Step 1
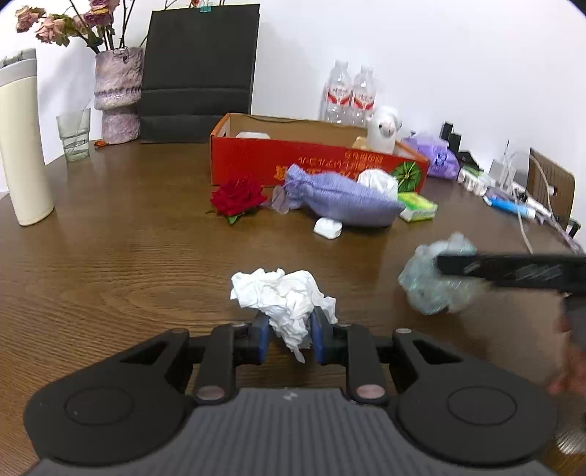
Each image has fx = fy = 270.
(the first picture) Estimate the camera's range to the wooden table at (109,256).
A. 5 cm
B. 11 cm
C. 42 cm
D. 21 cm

D

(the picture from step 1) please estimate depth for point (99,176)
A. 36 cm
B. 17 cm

A

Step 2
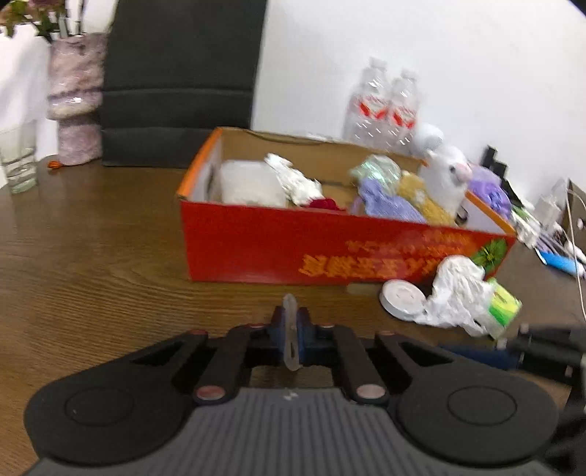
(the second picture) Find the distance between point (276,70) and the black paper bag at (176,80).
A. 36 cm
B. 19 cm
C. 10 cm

B

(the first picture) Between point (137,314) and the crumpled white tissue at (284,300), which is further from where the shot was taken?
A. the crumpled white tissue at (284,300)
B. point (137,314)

B

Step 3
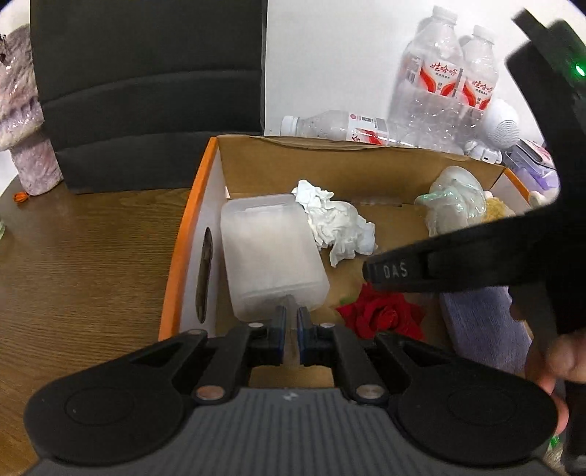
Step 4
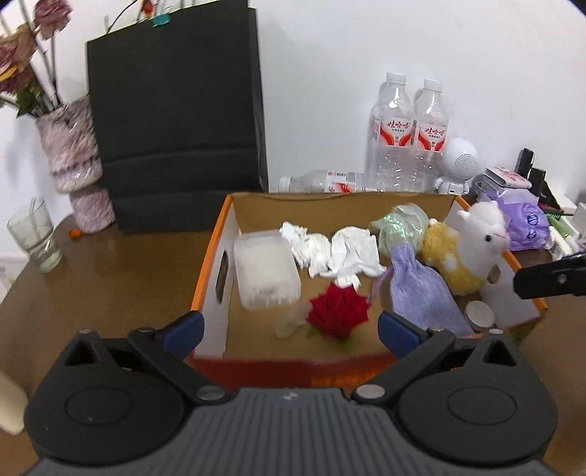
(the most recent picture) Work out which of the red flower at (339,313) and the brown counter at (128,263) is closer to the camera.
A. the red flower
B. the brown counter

A

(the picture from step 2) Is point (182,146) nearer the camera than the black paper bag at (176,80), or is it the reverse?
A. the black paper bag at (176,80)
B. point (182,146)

A

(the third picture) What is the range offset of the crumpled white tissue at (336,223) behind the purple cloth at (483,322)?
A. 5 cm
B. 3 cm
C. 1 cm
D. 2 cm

A

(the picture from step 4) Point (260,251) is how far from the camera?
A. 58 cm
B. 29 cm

B

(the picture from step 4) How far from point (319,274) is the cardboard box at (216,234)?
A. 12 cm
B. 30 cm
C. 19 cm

A

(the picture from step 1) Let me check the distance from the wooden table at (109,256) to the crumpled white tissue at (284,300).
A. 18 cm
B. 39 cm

A

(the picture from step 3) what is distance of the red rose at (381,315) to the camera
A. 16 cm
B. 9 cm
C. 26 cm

A

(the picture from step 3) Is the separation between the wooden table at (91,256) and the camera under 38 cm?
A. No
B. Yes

B

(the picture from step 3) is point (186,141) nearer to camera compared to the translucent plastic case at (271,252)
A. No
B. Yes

A

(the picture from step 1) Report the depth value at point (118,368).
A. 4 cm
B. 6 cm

B

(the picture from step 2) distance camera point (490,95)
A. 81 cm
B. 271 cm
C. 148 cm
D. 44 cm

D

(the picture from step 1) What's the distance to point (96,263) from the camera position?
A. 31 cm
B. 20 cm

B

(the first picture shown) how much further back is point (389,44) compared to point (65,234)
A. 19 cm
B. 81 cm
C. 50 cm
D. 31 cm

D

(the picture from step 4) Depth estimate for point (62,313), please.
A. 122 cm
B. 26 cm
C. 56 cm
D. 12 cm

B

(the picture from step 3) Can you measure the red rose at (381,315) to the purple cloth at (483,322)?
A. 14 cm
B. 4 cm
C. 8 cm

C

